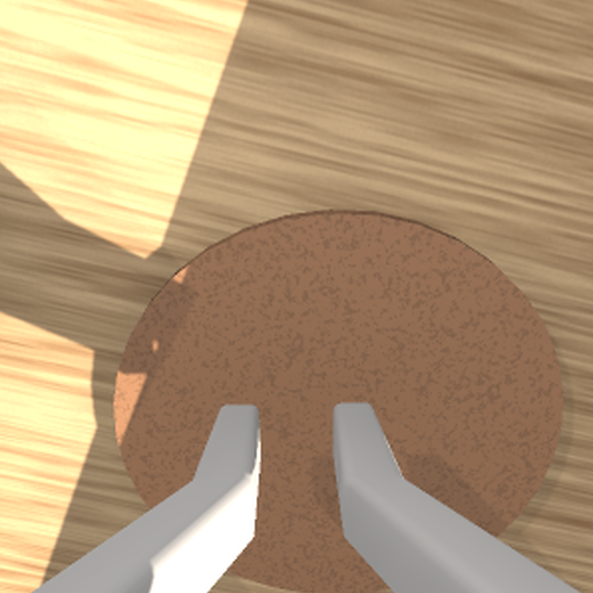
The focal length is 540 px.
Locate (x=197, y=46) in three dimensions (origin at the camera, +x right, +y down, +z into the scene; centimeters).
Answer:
(-1.9, -4.7, 10.0)

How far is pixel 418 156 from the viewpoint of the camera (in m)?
0.11

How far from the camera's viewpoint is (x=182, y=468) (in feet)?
0.43

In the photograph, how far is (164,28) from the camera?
99mm

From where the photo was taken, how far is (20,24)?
9.9cm

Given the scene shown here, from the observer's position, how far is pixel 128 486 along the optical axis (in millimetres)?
138

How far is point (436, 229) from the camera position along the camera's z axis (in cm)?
11.2

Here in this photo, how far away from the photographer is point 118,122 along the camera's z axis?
0.346ft

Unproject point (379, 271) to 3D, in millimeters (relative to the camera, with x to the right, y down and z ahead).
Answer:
(17, -5, 112)

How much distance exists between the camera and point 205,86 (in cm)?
10.3
